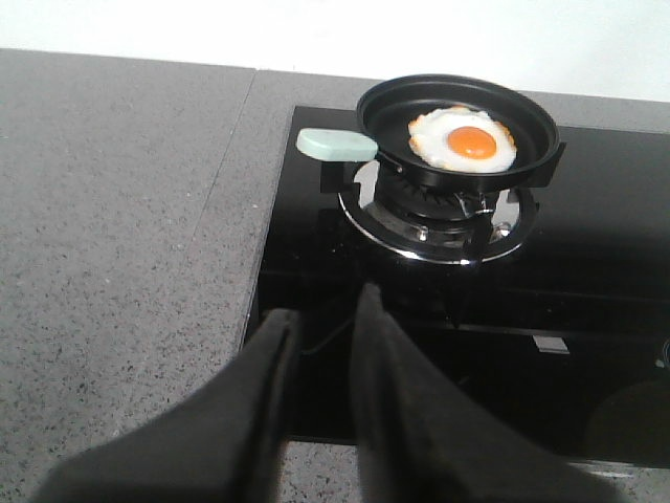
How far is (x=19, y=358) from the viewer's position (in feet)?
1.085

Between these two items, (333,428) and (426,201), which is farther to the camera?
(426,201)

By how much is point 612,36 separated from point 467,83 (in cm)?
28.5

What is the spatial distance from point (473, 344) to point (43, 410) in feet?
0.900

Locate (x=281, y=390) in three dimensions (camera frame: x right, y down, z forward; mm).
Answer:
(-10, 30, 94)

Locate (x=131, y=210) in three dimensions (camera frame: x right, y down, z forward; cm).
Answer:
(-17.9, -1.6, 45.2)

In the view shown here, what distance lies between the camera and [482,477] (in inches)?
2.38

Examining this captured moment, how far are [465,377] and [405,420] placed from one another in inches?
10.88

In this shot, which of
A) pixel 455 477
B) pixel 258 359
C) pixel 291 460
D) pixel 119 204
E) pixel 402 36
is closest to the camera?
pixel 455 477

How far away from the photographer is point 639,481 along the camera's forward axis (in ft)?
0.963

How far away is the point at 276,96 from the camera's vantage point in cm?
63.3

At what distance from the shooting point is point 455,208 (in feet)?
1.374

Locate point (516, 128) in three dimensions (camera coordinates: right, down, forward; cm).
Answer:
(16.0, -8.8, 45.6)

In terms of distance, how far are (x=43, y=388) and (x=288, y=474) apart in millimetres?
160

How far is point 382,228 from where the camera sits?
1.403 ft

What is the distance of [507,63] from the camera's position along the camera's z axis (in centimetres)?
67.0

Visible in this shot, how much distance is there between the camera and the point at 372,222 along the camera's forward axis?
1.421 feet

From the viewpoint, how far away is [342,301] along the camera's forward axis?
380mm

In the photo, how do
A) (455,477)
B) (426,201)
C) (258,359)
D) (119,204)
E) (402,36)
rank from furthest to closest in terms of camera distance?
1. (402,36)
2. (119,204)
3. (426,201)
4. (258,359)
5. (455,477)

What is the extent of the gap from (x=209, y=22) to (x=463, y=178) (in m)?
0.444

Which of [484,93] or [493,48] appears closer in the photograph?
[484,93]

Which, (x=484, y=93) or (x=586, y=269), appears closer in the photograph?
(x=586, y=269)

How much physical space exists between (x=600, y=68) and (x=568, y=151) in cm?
18.1
